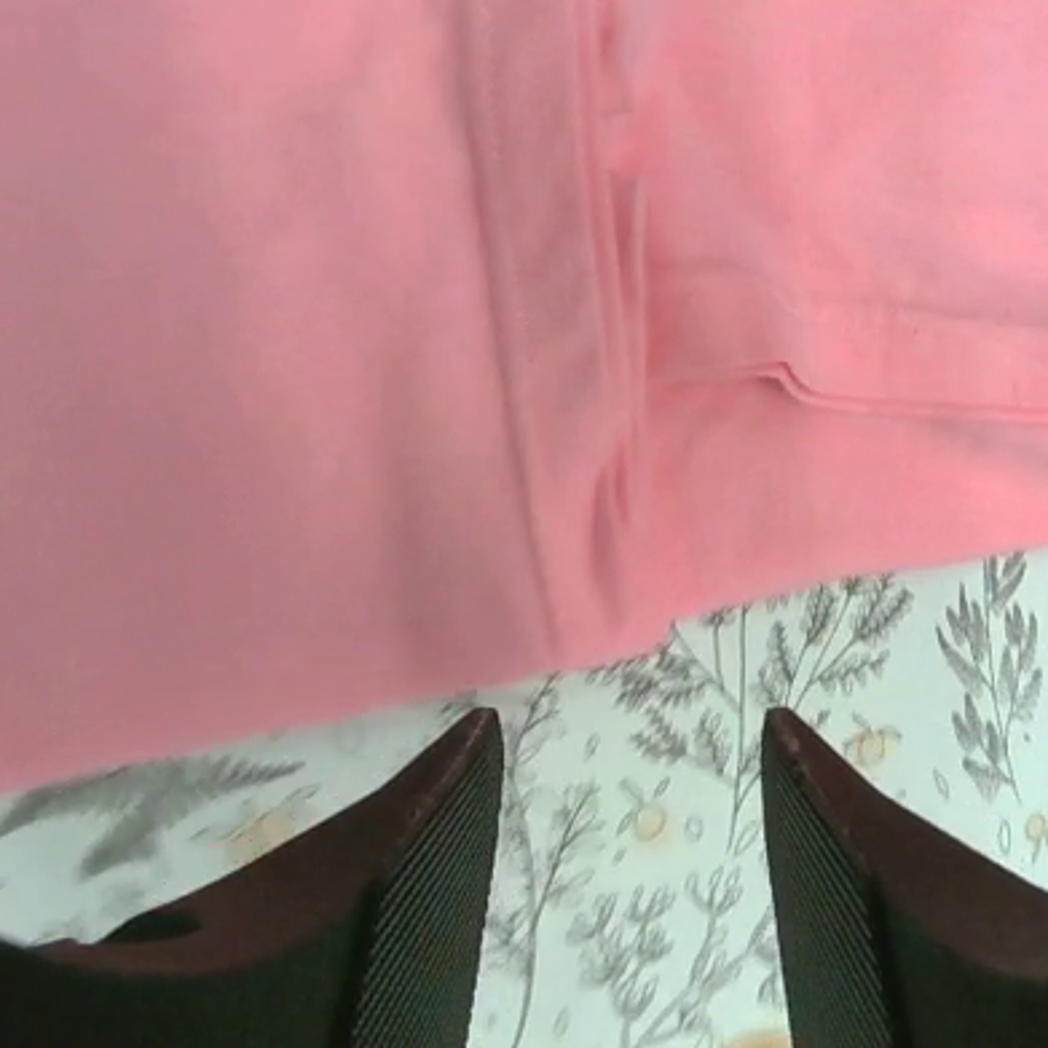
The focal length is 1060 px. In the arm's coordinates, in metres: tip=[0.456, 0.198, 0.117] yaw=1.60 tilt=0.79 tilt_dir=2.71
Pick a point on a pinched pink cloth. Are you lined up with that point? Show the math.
Pinched pink cloth: at (301, 331)
Spot straight below the gripper: (449, 606)
Offset right in the image: about -0.029 m
Offset up in the image: about 0.060 m
Image right, in the arm's axes = (cos(yaw), sin(yaw)) = (cos(1.60), sin(1.60)) = (-0.029, 1.000)
Image up, in the arm's axes = (-sin(yaw), cos(yaw)) = (-1.000, -0.029)
Move = offset right * image right + offset up * image up = -0.029 * (-0.029, 1.000) + 0.060 * (-1.000, -0.029) = (-0.059, -0.031) m
New position = tip + move = (0.456, 0.198) + (-0.059, -0.031) = (0.397, 0.167) m
Length of the move = sqrt((-0.059)^2 + (-0.031)^2) = 0.067 m
Lined up (within 0.02 m)? 0.067 >= 0.02, so no
